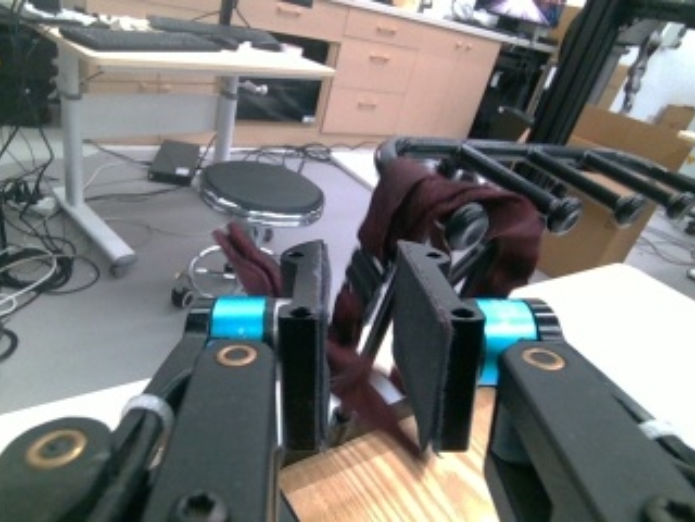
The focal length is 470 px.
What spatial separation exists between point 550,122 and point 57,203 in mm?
1593

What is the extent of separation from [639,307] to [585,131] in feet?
6.174

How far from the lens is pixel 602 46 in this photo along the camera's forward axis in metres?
1.201

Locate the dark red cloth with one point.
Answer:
(420, 218)

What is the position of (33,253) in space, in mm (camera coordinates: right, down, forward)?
(-937, -23, 1338)

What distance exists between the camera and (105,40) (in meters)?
1.080

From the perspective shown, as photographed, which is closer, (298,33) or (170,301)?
(170,301)

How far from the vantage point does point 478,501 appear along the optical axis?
266mm

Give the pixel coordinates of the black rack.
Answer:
(550,181)

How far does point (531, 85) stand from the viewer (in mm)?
3671

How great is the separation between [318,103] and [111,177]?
4.494 ft

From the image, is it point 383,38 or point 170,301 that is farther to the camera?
point 383,38

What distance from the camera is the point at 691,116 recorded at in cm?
489.2

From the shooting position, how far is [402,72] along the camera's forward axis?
299.2 centimetres

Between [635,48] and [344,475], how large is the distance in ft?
12.426

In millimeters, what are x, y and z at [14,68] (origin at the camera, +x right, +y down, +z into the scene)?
(-1508, -870, 2015)

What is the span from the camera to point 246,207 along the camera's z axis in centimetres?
105.3

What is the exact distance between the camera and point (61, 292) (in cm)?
126.5

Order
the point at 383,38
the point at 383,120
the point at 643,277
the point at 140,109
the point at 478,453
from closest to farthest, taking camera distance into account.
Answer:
the point at 478,453
the point at 643,277
the point at 140,109
the point at 383,38
the point at 383,120
